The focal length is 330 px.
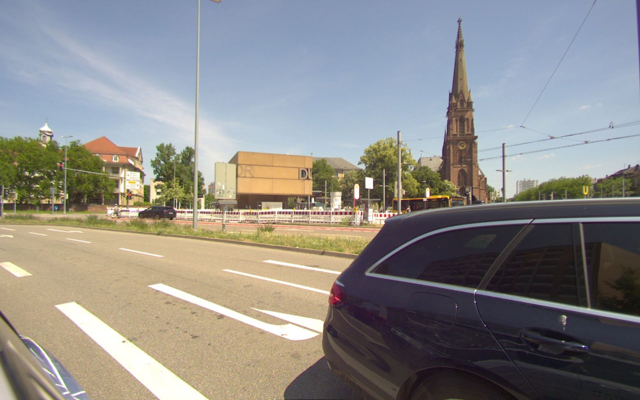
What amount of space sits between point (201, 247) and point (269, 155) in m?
28.4

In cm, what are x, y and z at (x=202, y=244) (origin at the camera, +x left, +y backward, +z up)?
(419, -1239, -166)

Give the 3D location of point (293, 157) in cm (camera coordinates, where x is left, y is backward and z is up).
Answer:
(262, -4028, 484)

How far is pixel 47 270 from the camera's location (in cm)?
772

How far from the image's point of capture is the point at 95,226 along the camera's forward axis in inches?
870

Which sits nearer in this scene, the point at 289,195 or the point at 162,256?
the point at 162,256

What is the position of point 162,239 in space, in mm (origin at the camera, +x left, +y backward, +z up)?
(6672, -14564, -1728)

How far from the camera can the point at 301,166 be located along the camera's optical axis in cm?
4065

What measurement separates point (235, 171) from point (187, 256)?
6807 millimetres

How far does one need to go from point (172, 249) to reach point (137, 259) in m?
2.17

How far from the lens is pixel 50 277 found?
22.8ft

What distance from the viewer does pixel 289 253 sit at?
32.9 ft

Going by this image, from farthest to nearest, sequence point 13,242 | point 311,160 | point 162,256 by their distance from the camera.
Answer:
point 311,160
point 13,242
point 162,256

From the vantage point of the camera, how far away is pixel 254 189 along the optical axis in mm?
38449

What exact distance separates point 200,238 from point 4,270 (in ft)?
21.4

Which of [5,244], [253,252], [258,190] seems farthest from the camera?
[258,190]

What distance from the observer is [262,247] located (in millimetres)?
11044

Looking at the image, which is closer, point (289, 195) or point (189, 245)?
point (189, 245)

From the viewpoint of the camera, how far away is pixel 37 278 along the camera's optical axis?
6.81 metres

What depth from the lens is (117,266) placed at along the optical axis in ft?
26.6

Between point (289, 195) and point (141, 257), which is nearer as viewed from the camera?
point (141, 257)

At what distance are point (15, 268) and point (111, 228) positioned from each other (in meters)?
14.3

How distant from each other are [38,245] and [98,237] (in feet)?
11.0
